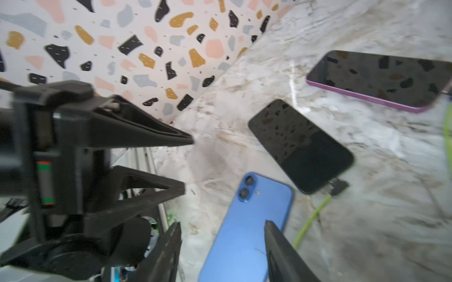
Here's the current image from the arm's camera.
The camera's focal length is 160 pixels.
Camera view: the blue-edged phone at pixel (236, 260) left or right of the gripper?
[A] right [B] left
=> [A] right
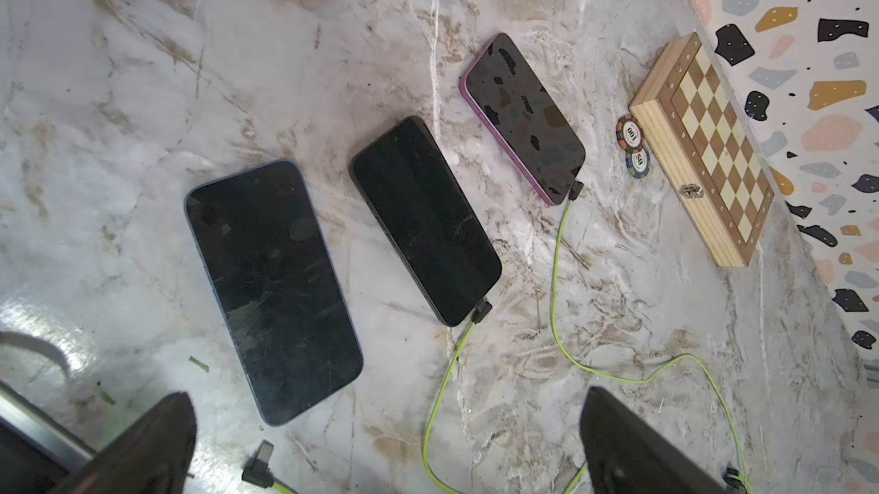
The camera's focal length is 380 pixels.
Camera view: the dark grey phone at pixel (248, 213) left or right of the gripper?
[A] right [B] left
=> [B] left
